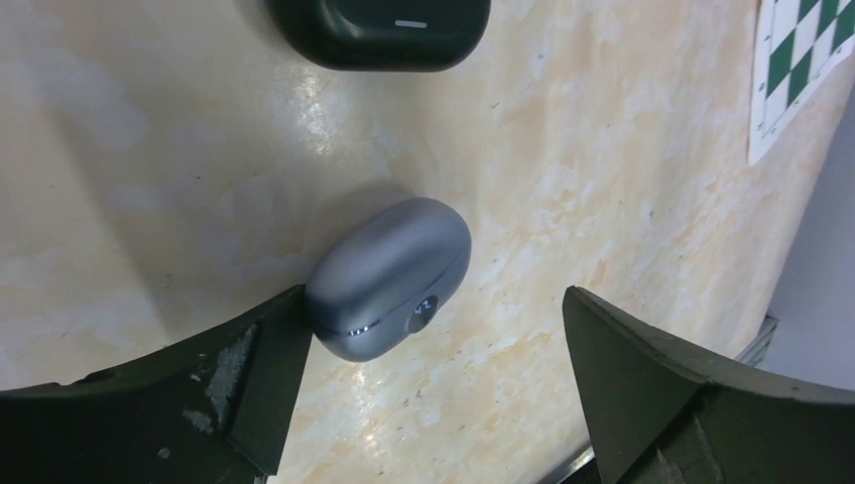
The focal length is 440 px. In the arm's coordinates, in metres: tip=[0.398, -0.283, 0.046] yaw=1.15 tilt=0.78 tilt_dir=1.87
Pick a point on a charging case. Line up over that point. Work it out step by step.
Charging case: at (390, 272)
Where the gripper would land: (434, 298)
Gap right in the image ≈ -0.019 m
Gap up in the image ≈ 0.018 m
Image right, in the arm's axes = (cos(yaw), sin(yaw)) = (cos(1.15), sin(1.15)) = (0.408, 0.913)
Image up, in the arm's axes = (-sin(yaw), cos(yaw)) = (-0.913, 0.408)
Move = gap right * image right + gap up * image up = -0.019 * (0.408, 0.913) + 0.018 * (-0.913, 0.408) = (-0.024, -0.010) m
Goal = tip + move = (0.398, -0.283) + (-0.024, -0.010) = (0.374, -0.293) m
Length of the move = sqrt((-0.024)^2 + (-0.010)^2) = 0.026 m
Lined up to begin with (within 0.02 m)? 0.026 >= 0.02, so no
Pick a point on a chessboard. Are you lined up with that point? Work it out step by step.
Chessboard: at (806, 27)
Where the gripper would land: (434, 298)
Gap right in the image ≈ 0.364 m
Gap up in the image ≈ 0.102 m
Image right, in the arm's axes = (cos(yaw), sin(yaw)) = (cos(1.15), sin(1.15)) = (0.408, 0.913)
Image up, in the arm's axes = (-sin(yaw), cos(yaw)) = (-0.913, 0.408)
Move = gap right * image right + gap up * image up = 0.364 * (0.408, 0.913) + 0.102 * (-0.913, 0.408) = (0.055, 0.374) m
Goal = tip + move = (0.398, -0.283) + (0.055, 0.374) = (0.453, 0.091) m
Length of the move = sqrt(0.055^2 + 0.374^2) = 0.378 m
Lined up (within 0.02 m)? 0.378 >= 0.02, so no
